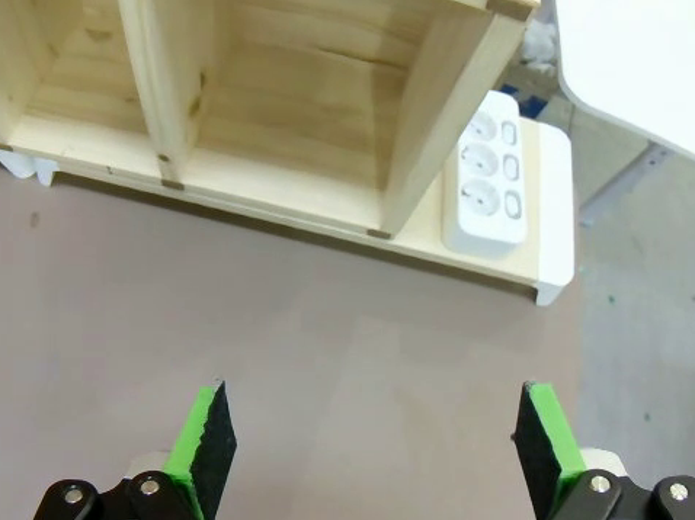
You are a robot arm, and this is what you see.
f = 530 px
Measure pixel (9, 58) to pixel (447, 47), straight line. Measure in millimetres. Roughly is fine.

about 384 millimeters

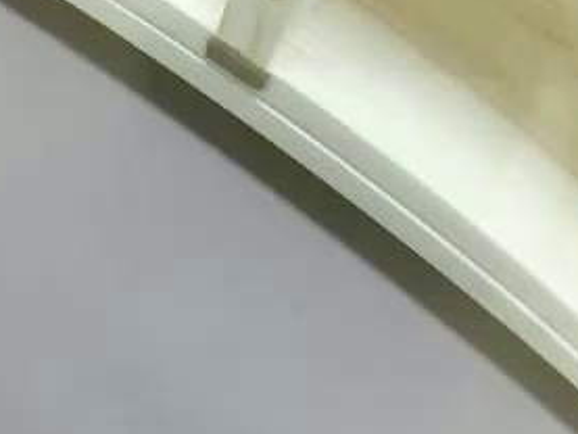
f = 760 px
Measure pixel (295, 316) to pixel (94, 343), straight line. Measure in millimetres. Roughly is fine.

about 72 millimeters

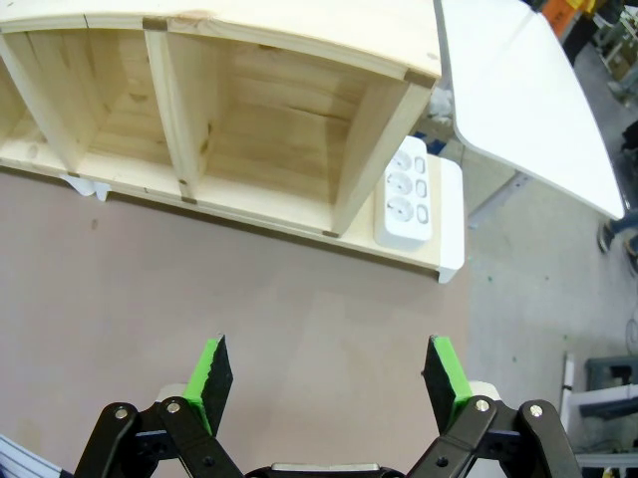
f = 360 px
Measure pixel (596, 310) to pixel (397, 313), straight line. Measure in millimetres. Roughly is fine.

about 2037 millimeters

